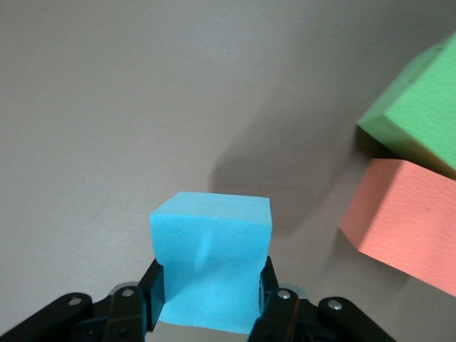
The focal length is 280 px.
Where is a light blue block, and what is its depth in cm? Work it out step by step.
Pixel: (211, 238)
Edges: (155, 256), (263, 266)
Size in the image = sqrt((263 - 155)^2 + (266 - 256)^2) = 108 px
Real size: about 5.4 cm
Distance = focal length * real size / size in the image = 280 * 5.4 / 108 = 14.0 cm
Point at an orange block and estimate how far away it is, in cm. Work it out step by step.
Pixel: (400, 220)
Edges: (394, 267), (438, 174)
Size in the image = sqrt((438 - 394)^2 + (267 - 174)^2) = 103 px
Real size: about 6.0 cm
Distance = focal length * real size / size in the image = 280 * 6.0 / 103 = 16.3 cm
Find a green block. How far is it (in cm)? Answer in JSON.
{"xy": [412, 117], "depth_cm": 15.5}
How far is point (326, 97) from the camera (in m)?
0.208
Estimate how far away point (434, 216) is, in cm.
15.9
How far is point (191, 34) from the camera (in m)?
0.207
